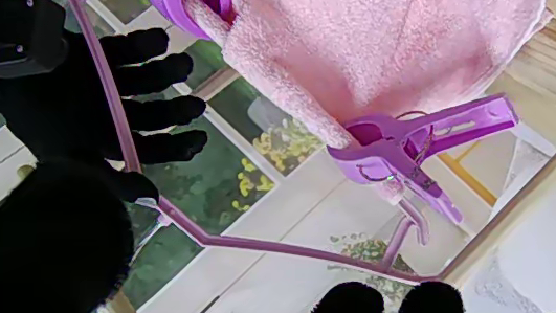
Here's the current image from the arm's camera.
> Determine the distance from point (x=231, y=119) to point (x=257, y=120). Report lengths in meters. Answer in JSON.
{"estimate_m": 0.030}
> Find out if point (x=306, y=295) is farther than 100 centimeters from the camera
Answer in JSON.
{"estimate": false}
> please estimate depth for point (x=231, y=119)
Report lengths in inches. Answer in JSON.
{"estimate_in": 26.5}
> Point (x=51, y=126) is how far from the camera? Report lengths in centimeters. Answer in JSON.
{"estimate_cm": 40.6}
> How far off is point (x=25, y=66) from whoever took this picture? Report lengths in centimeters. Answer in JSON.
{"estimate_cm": 32.6}
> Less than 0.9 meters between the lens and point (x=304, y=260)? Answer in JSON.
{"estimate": true}
